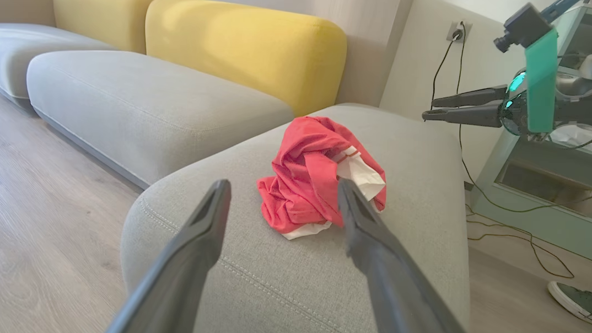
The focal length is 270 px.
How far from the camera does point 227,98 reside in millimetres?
917

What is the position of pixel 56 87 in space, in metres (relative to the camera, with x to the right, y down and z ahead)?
(-0.939, -0.307, 0.997)

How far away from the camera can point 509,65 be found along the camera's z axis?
3.796ft

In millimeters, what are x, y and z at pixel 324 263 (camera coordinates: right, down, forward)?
(37, 125, 355)

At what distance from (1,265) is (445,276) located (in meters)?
0.958

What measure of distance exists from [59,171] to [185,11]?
0.942m

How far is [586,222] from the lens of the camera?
1.073 meters

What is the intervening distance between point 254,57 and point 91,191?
816mm

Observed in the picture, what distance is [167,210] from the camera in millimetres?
419

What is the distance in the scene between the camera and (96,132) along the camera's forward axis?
900mm

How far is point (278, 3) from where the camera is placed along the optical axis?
4.422 feet

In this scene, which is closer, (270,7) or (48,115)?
(48,115)

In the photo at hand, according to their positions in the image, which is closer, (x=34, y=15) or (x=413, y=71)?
(x=413, y=71)

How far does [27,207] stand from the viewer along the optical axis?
30.95 inches

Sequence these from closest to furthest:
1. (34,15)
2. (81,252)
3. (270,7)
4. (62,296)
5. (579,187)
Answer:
1. (62,296)
2. (81,252)
3. (579,187)
4. (270,7)
5. (34,15)

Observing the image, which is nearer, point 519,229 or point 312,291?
point 312,291

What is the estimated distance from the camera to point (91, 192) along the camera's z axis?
0.901 m

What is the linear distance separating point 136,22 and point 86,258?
143.1 centimetres

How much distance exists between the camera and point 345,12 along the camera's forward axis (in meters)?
1.192

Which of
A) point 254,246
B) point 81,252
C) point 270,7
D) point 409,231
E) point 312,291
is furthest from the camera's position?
point 270,7

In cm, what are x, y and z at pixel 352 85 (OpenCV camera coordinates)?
(26.9, -38.7, 128.6)

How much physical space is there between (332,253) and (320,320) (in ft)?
0.271

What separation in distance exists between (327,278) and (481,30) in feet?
4.471
